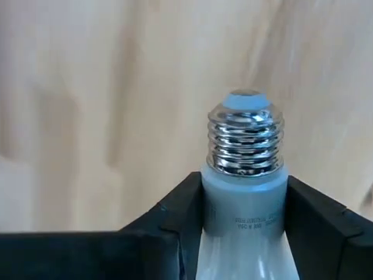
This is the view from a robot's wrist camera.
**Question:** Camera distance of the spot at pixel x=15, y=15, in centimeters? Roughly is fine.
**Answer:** 24 cm

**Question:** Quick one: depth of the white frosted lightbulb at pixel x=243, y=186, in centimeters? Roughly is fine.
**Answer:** 8 cm

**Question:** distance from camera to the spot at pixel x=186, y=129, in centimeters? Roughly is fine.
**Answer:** 24 cm

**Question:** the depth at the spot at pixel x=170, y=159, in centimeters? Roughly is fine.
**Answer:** 25 cm

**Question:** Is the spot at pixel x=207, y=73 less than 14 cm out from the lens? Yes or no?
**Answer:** no

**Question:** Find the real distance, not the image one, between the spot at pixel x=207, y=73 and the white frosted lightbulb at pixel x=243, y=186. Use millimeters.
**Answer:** 160 mm

